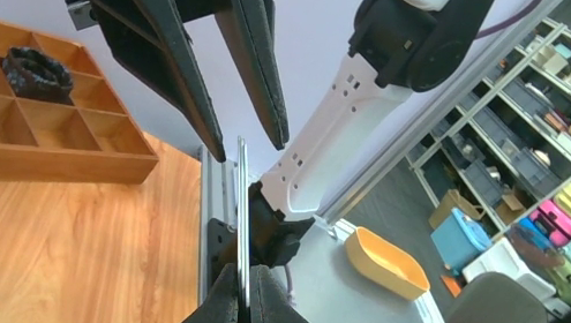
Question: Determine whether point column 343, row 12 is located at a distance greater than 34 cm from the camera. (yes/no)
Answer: yes

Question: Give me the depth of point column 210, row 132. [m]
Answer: 0.155 m from the camera.

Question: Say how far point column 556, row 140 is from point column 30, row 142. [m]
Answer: About 4.564 m.

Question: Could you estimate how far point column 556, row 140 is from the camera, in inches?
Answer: The camera is 170.4 in from point column 556, row 140.

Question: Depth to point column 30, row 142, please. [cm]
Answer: 53.9 cm.

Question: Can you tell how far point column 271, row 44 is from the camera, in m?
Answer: Depth: 0.158 m.

